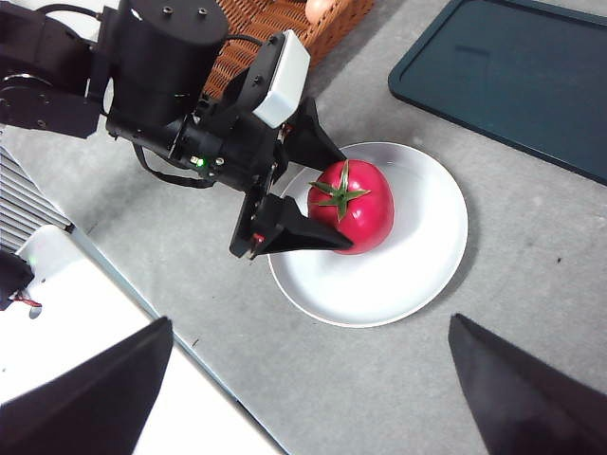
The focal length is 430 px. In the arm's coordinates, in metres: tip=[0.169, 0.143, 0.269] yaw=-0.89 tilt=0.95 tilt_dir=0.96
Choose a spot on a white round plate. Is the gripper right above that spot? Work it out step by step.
White round plate: at (427, 246)
Going straight down, the gripper lands at: (425, 422)
Gap right in the picture ≈ 0.020 m
Gap up in the picture ≈ 0.139 m
Picture right, in the arm's axes = (cos(yaw), sin(yaw)) = (cos(-0.89), sin(-0.89)) = (0.629, -0.777)
Picture up, in the arm's axes = (-sin(yaw), cos(yaw)) = (0.777, 0.629)
Move = gap right × picture right + gap up × picture up = 0.020 × (0.629, -0.777) + 0.139 × (0.777, 0.629) = (0.121, 0.072) m
Target = tip + move = (0.169, 0.143) + (0.121, 0.072) = (0.290, 0.215) m
Length of the move = √(0.121² + 0.072²) = 0.141 m
Lined up (within 0.02 m)? 0.141 ≥ 0.02, so no
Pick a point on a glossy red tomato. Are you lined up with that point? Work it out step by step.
Glossy red tomato: at (366, 213)
Going straight down, the gripper lands at: (425, 422)
Gap right in the picture ≈ -0.019 m
Gap up in the picture ≈ 0.144 m
Picture right, in the arm's axes = (cos(yaw), sin(yaw)) = (cos(-0.89), sin(-0.89)) = (0.629, -0.777)
Picture up, in the arm's axes = (-sin(yaw), cos(yaw)) = (0.777, 0.629)
Move = gap right × picture right + gap up × picture up = -0.019 × (0.629, -0.777) + 0.144 × (0.777, 0.629) = (0.100, 0.105) m
Target = tip + move = (0.169, 0.143) + (0.100, 0.105) = (0.269, 0.248) m
Length of the move = √(0.100² + 0.105²) = 0.145 m
Lined up (within 0.02 m)? 0.145 ≥ 0.02, so no
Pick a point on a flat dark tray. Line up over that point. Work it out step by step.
Flat dark tray: at (512, 77)
Going straight down, the gripper lands at: (425, 422)
Gap right in the picture ≈ 0.122 m
Gap up in the picture ≈ 0.304 m
Picture right, in the arm's axes = (cos(yaw), sin(yaw)) = (cos(-0.89), sin(-0.89)) = (0.629, -0.777)
Picture up, in the arm's axes = (-sin(yaw), cos(yaw)) = (0.777, 0.629)
Move = gap right × picture right + gap up × picture up = 0.122 × (0.629, -0.777) + 0.304 × (0.777, 0.629) = (0.313, 0.096) m
Target = tip + move = (0.169, 0.143) + (0.313, 0.096) = (0.482, 0.239) m
Length of the move = √(0.313² + 0.096²) = 0.327 m
Already lined up (within 0.02 m)? 0.327 ≥ 0.02, so no
